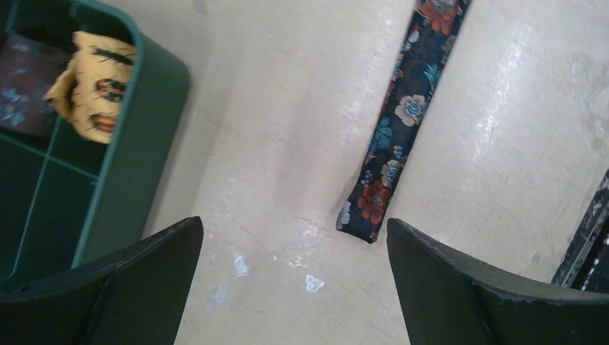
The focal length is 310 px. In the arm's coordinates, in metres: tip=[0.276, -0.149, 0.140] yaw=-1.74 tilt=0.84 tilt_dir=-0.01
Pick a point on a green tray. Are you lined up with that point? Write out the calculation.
Green tray: pixel (79, 183)
Where the gripper would land, going straight down: (325, 199)
Gap right in the image ≈ -0.208 m
Gap up in the image ≈ 0.013 m
Image right, in the arm's axes = (cos(yaw), sin(yaw)) = (cos(-1.74), sin(-1.74)) = (-0.168, -0.986)
Image up, in the arm's axes = (-sin(yaw), cos(yaw)) = (0.986, -0.168)
Move = gap right × image right + gap up × image up = -0.208 × (-0.168, -0.986) + 0.013 × (0.986, -0.168) = (0.048, 0.203) m
Goal = tip + move = (0.276, -0.149) + (0.048, 0.203) = (0.324, 0.054) m
Distance to move = √(0.048² + 0.203²) = 0.209 m
Lined up (within 0.02 m)? 0.209 ≥ 0.02, so no
